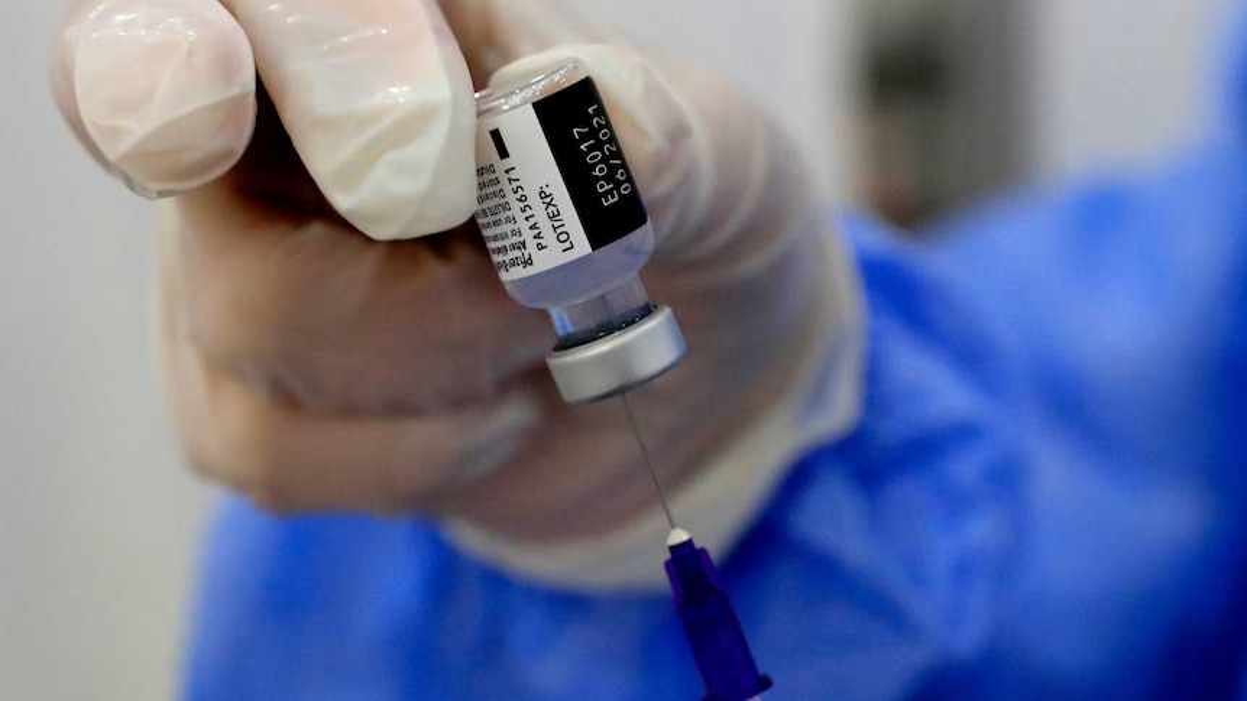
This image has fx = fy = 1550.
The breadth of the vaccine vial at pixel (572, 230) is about 1.5 cm.
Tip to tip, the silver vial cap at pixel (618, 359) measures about 1.3 cm.
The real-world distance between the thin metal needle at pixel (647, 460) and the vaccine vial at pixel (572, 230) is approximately 4.6 cm.
